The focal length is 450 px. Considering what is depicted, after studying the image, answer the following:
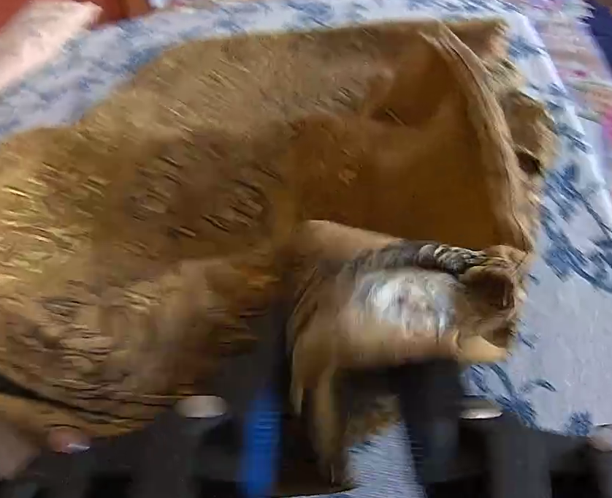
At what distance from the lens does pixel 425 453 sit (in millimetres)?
68

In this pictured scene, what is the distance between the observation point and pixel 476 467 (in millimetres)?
63

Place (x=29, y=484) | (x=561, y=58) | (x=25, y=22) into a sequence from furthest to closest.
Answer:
(x=561, y=58) > (x=25, y=22) > (x=29, y=484)

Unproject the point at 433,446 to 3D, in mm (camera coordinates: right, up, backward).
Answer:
(20, -33, -68)

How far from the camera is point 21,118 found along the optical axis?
0.348 meters

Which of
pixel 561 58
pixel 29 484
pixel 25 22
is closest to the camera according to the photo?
pixel 29 484

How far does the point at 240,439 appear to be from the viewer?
71mm

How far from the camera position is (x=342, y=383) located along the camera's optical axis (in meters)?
0.088

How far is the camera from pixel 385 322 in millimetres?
87

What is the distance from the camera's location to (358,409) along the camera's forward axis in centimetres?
9.1

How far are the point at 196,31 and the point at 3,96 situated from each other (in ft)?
0.791

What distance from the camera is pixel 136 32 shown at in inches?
17.23

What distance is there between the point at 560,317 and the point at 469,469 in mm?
122

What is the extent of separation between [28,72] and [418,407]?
563 millimetres

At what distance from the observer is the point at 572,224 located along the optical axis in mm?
186

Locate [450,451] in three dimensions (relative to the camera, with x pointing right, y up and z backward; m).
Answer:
(0.023, -0.034, -0.067)

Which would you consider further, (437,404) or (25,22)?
(25,22)

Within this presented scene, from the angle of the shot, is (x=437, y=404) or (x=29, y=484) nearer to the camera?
(x=29, y=484)

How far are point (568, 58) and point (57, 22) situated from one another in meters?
0.952

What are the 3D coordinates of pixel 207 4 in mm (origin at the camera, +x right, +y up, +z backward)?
(-320, 747, -1232)

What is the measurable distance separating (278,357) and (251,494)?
31 millimetres

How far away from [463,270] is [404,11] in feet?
1.154

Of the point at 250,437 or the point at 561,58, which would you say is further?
the point at 561,58
